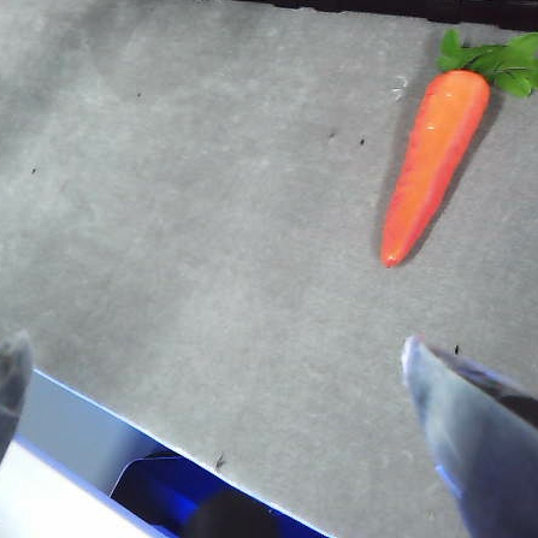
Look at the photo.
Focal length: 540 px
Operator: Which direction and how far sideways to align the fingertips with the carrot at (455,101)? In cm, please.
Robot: 15.2 centimetres right
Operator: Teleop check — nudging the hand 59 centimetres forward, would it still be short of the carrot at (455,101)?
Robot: no
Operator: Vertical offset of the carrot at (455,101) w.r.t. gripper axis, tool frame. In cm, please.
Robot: 3.3 centimetres up
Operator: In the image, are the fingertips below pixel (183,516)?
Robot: no
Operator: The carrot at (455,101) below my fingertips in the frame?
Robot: no
